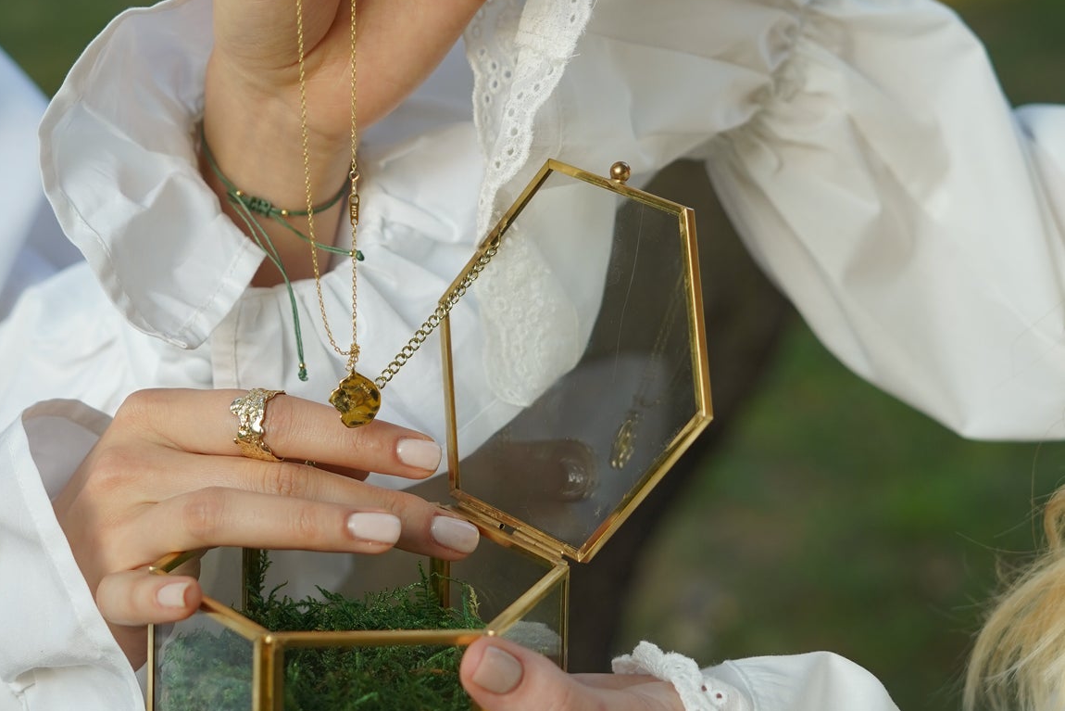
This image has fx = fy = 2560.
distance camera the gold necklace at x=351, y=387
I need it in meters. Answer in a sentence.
The depth of the gold necklace at x=351, y=387 is 0.864 meters.

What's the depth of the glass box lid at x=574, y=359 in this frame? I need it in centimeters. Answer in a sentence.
The glass box lid at x=574, y=359 is at a depth of 91.8 centimeters.

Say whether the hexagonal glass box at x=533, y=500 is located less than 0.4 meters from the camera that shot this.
nope

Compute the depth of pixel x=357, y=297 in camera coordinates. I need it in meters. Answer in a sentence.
Relative to the camera, pixel x=357, y=297 sits at a depth of 0.981 meters.

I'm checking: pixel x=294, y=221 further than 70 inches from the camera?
nope

